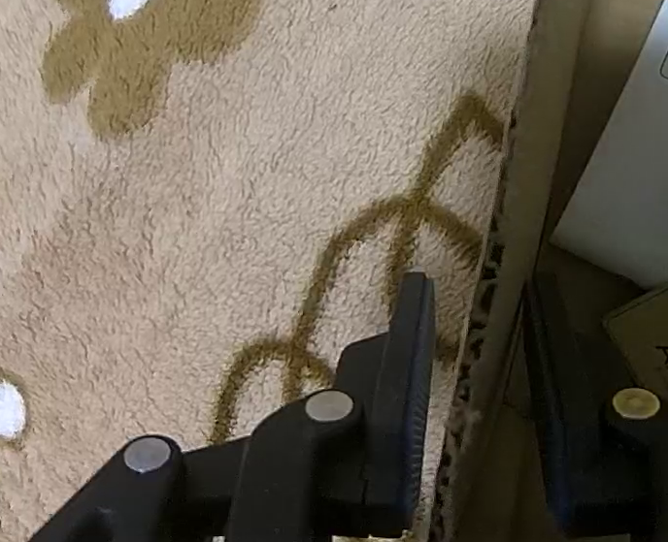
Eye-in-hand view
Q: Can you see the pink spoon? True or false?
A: False.
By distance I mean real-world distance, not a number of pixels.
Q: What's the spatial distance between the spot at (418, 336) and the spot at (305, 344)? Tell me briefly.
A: About 9.3 centimeters, straight-line.
